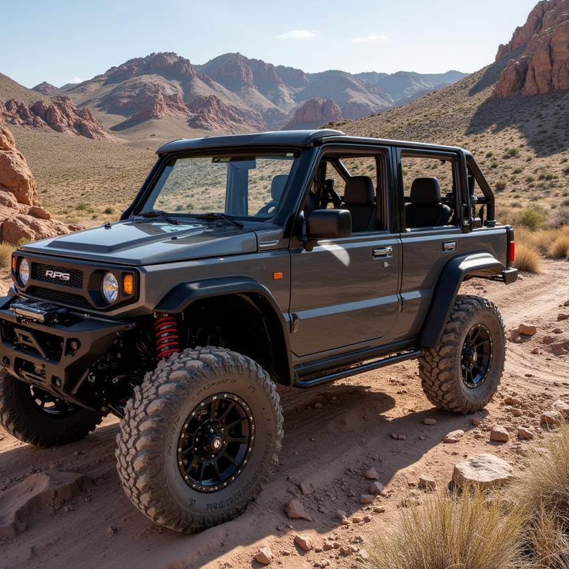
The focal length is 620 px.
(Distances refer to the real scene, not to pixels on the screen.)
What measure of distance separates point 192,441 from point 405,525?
121 cm

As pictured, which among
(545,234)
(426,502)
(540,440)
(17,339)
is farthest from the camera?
(545,234)

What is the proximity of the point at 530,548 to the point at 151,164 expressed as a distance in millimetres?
55187

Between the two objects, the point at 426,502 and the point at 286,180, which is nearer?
the point at 426,502

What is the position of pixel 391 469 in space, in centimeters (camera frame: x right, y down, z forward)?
(73, 127, 431)

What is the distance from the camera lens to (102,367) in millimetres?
3581

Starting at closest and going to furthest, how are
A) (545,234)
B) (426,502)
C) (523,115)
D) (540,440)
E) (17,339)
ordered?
(426,502) < (17,339) < (540,440) < (545,234) < (523,115)

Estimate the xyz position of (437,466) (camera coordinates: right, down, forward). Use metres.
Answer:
(1.06, 1.26, 4.35)

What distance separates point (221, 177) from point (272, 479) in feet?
7.06

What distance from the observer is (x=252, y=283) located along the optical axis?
359cm

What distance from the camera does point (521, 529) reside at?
3116 mm

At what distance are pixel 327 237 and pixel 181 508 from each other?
1.77 metres

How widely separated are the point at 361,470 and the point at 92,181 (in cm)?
4570

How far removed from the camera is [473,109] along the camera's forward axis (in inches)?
2180

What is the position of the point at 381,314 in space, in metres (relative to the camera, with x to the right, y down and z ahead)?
(0.72, 0.23, 4.66)

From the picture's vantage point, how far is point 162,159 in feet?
16.4

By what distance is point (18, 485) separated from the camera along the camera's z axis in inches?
160

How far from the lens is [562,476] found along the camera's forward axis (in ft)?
11.1

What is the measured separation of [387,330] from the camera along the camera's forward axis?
4.78m

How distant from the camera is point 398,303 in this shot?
4.79m

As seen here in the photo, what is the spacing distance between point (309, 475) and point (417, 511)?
1.13 meters

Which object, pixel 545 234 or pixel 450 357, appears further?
pixel 545 234

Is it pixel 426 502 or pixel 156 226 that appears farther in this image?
pixel 156 226
